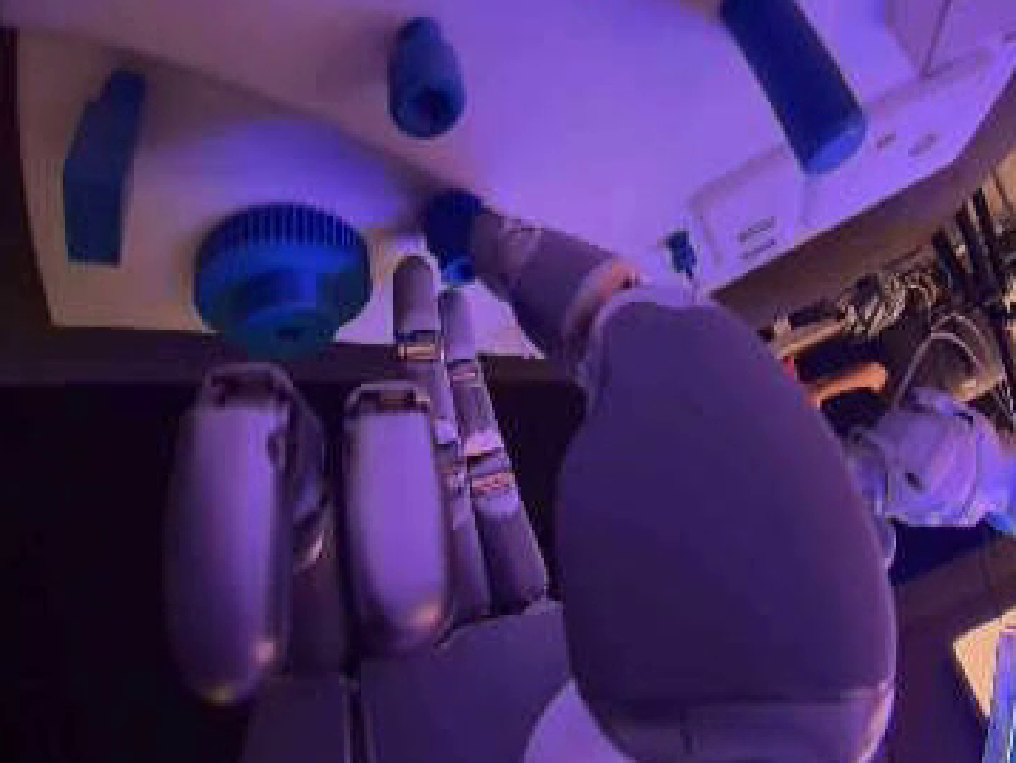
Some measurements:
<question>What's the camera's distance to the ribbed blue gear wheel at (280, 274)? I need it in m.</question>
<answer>0.093 meters</answer>
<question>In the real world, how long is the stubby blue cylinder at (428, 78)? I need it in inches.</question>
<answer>0.7 inches</answer>
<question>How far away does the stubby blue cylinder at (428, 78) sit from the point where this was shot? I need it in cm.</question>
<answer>5.2 centimeters</answer>
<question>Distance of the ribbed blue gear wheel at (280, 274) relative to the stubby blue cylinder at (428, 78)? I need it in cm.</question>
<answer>7.4 centimeters</answer>
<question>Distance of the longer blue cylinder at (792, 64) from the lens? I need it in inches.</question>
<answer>2.2 inches</answer>
